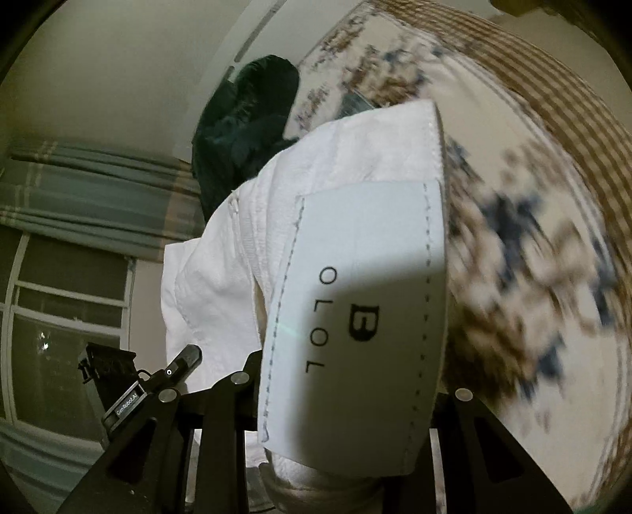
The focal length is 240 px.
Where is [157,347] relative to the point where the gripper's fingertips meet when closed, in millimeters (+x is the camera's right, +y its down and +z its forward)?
(-1168, 539, 1321)

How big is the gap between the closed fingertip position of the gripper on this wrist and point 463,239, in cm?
22.6

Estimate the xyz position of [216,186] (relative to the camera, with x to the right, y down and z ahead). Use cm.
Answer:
(-44.4, -37.0, 98.1)

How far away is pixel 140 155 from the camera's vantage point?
1.437 m

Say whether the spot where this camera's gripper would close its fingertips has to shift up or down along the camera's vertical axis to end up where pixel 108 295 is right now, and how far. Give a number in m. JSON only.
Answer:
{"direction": "down", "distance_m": 0.172}

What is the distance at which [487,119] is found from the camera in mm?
216

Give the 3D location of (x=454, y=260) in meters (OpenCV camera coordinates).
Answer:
(0.167, -0.010, 0.260)

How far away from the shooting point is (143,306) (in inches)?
58.21

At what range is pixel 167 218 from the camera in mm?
1518

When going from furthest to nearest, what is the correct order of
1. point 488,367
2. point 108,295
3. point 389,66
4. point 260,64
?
point 108,295 → point 260,64 → point 389,66 → point 488,367

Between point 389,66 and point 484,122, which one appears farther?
point 389,66

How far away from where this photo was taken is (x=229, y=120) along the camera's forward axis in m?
0.904

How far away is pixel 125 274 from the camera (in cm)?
152.0

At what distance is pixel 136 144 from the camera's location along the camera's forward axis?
4.419 feet

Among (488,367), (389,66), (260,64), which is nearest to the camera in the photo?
(488,367)

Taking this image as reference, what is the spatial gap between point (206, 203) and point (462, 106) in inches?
43.90

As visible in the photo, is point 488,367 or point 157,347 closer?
point 488,367

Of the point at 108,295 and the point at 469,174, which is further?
the point at 108,295

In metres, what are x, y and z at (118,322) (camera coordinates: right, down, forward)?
(-1.533, 0.412, 1.404)

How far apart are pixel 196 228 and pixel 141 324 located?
842mm

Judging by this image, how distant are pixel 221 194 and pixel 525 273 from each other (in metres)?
1.128

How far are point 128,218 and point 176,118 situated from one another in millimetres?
779

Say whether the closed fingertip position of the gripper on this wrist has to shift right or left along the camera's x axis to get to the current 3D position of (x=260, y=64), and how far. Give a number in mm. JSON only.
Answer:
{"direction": "left", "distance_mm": 289}

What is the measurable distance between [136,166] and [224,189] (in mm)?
1186

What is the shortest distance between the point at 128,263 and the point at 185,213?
0.660 m

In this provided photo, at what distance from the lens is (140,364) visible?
1.323 m

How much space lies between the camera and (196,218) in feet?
5.501
